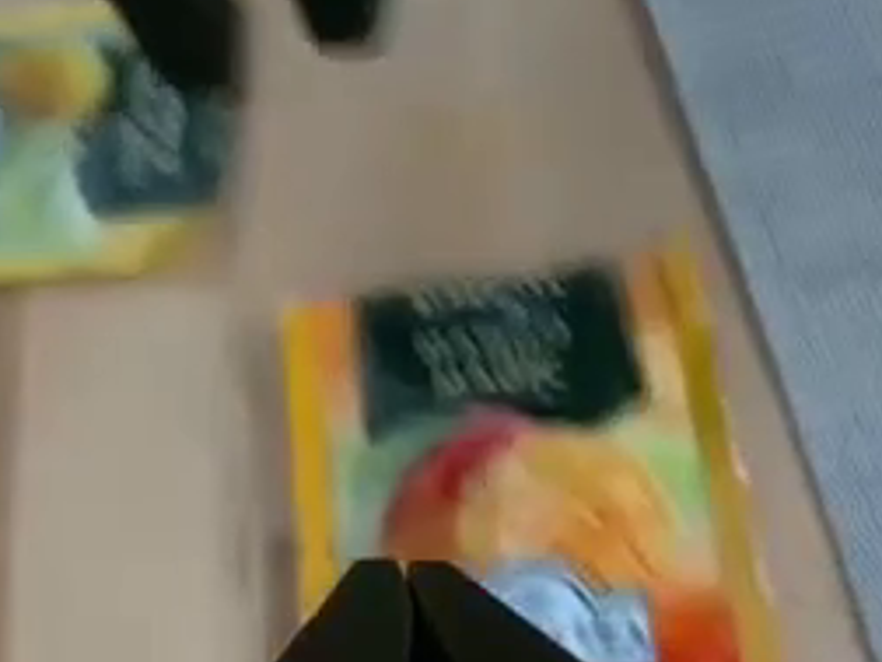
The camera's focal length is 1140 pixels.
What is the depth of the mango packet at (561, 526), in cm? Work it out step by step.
Real size ≈ 6.5 cm
Endpoints: (300, 560), (747, 502)
Size in the image = √((747 - 300)² + (560 - 502)²) = 451 px
Distance = focal length · real size / size in the image = 1140 · 6.5 / 451 = 16.4 cm
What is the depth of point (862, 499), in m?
0.157
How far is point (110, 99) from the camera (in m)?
0.222
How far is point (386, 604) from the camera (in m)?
0.093
